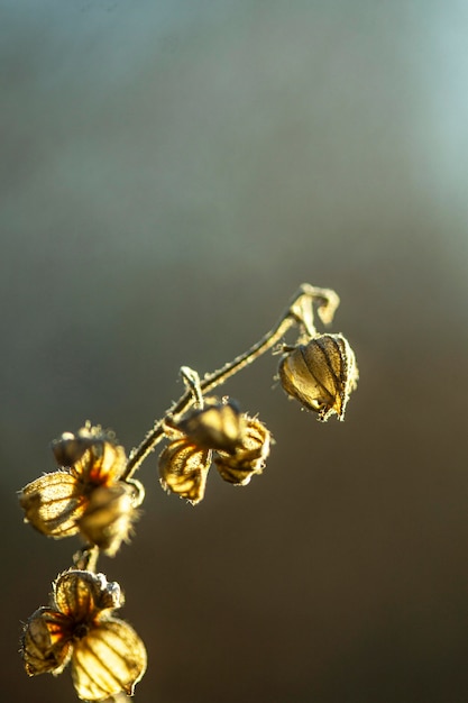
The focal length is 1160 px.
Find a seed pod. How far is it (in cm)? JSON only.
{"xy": [84, 638], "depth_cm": 10.9}
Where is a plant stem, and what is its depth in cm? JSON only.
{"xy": [245, 359], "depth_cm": 11.1}
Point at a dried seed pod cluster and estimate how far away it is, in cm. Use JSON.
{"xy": [184, 473], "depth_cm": 10.5}
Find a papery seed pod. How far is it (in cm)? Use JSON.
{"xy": [320, 374], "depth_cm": 11.8}
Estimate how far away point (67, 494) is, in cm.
10.7
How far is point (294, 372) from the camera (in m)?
0.119
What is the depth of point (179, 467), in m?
0.105
